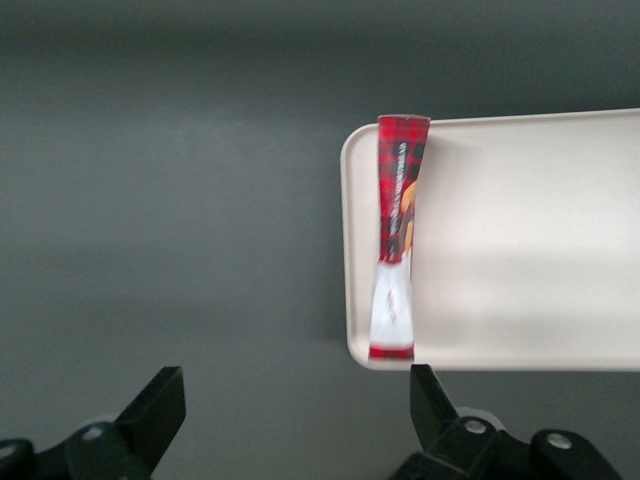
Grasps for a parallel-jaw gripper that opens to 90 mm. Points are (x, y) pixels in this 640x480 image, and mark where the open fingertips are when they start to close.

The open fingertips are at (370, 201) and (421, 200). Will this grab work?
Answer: Yes

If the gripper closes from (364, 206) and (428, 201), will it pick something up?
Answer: Yes

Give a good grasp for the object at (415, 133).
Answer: [[366, 240], [423, 242]]

